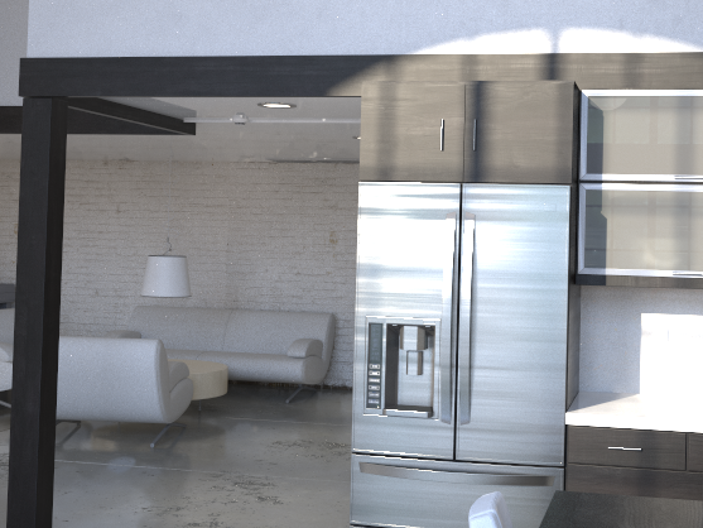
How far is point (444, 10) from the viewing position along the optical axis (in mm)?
5096

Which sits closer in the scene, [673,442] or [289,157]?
[673,442]

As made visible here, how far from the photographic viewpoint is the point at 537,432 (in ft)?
14.2

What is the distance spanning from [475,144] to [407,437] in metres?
1.20

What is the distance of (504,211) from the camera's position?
435 centimetres

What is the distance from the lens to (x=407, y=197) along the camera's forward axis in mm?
4464

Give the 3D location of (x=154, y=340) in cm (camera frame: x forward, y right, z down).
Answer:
(808, -139, 53)

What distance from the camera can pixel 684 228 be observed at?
4488mm

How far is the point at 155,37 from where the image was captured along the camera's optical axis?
18.0 feet

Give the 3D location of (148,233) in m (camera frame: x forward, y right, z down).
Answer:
(11.97, -2.13, -0.33)

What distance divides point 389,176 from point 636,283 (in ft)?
3.64

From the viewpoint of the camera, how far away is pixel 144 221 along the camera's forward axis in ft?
39.3

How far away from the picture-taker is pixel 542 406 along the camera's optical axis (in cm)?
434

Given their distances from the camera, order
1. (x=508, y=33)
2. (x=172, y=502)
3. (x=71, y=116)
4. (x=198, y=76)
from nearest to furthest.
(x=508, y=33) < (x=198, y=76) < (x=172, y=502) < (x=71, y=116)

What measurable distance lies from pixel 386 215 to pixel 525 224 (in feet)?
1.84

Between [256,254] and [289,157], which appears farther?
[256,254]

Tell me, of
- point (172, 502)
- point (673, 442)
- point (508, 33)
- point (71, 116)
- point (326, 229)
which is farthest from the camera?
point (326, 229)

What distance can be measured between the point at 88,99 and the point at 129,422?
3739 millimetres

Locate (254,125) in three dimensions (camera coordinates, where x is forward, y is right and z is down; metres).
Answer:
(7.67, -0.66, -0.95)

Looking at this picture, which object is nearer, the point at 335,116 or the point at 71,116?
the point at 335,116

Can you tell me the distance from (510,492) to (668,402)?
821 millimetres

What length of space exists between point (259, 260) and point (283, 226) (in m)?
0.43

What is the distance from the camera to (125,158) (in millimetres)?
11644
